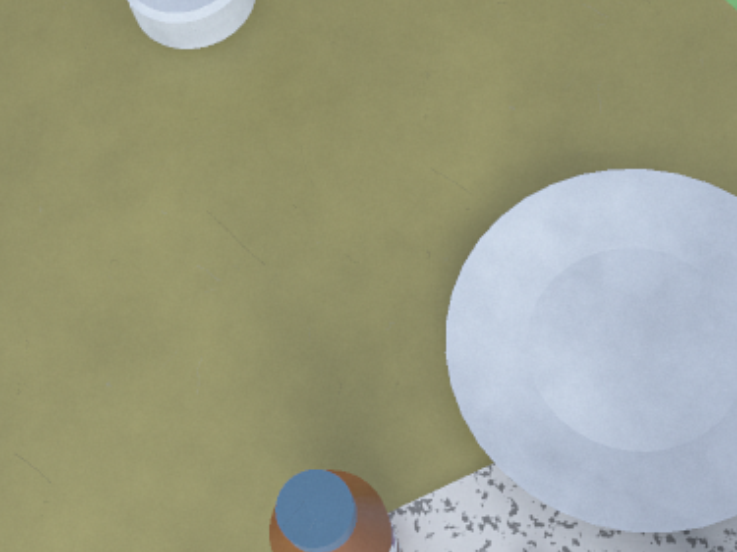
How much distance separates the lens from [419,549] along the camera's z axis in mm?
574

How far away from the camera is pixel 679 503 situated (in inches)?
21.97

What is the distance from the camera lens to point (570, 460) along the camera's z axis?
0.57 meters

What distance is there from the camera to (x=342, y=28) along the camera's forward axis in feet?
2.29

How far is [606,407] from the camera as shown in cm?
58.8

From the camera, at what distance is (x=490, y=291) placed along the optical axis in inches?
24.02

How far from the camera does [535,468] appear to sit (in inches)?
22.47
